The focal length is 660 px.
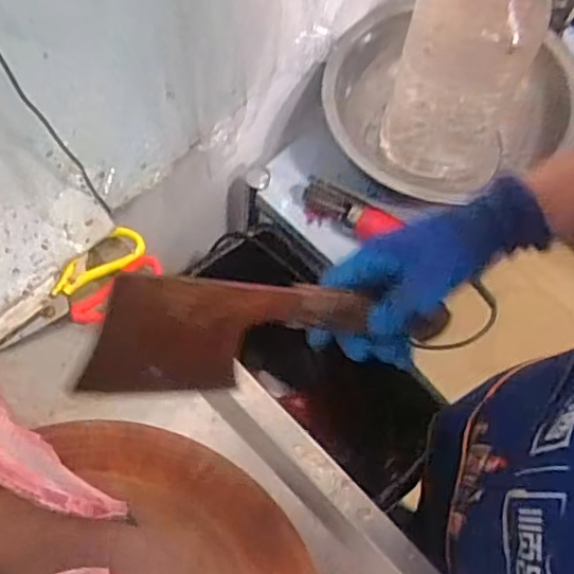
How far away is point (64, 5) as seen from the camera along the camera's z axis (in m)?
0.634

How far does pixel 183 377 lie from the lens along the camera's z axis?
507 millimetres

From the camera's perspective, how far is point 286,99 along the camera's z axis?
108.8 cm

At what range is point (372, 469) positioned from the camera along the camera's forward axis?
3.380ft

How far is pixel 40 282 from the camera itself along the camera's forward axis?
28.28 inches

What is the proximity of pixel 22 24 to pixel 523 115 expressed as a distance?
28.45 inches

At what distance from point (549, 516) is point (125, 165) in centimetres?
55.9

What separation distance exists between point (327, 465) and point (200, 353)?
0.226 metres

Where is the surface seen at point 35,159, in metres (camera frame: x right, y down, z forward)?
(-0.256, -0.120, 0.678)

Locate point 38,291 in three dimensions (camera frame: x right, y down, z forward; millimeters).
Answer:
(-278, 10, 719)

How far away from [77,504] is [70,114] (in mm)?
387

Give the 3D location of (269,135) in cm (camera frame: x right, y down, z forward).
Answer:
(-3.6, -22.3, 112.9)

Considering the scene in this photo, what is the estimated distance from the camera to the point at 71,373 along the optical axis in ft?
2.259

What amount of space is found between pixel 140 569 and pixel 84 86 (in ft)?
1.538

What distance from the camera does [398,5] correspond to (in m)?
1.140

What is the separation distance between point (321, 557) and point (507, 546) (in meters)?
0.215

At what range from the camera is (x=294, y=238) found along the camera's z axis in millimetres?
1066

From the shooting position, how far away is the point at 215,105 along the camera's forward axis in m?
0.840
